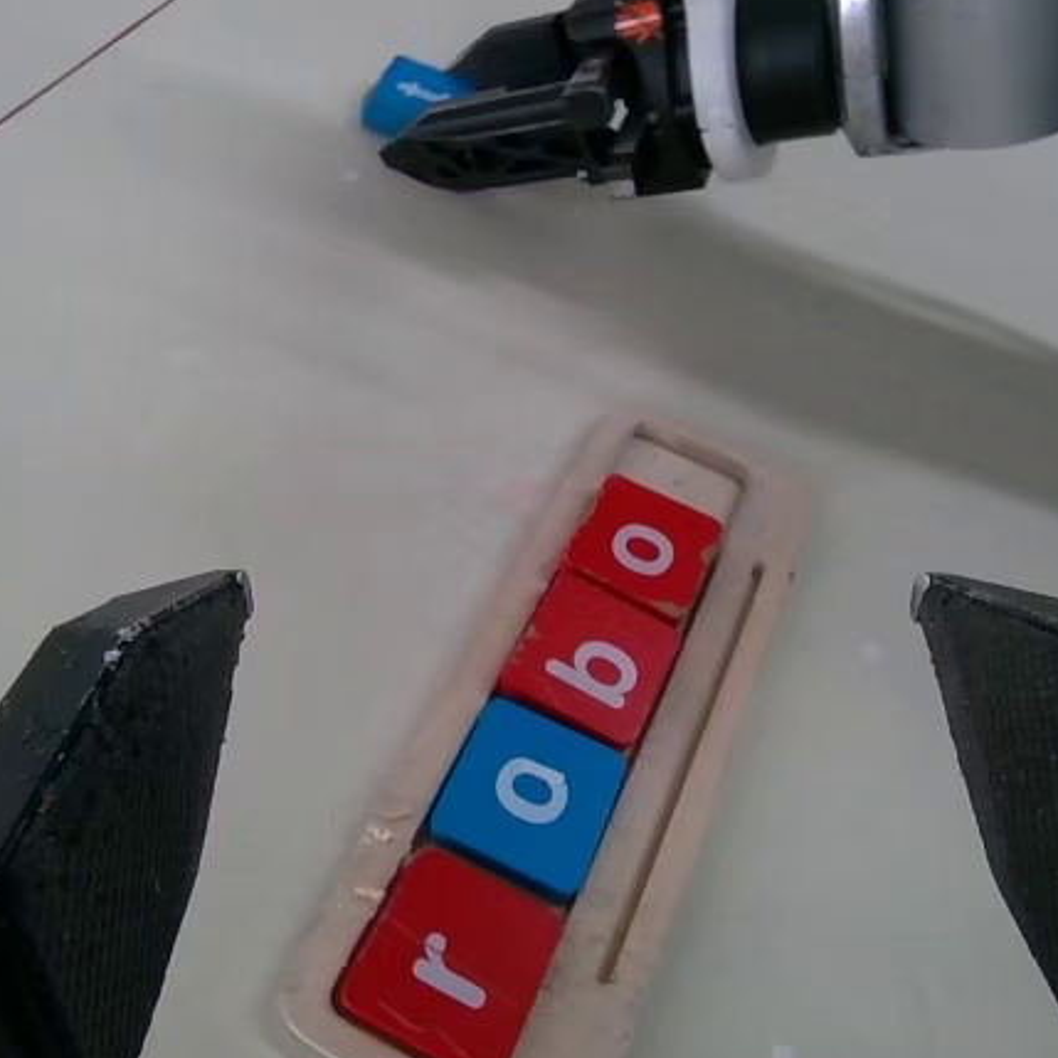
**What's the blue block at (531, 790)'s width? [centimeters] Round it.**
3

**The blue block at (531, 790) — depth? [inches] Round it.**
8

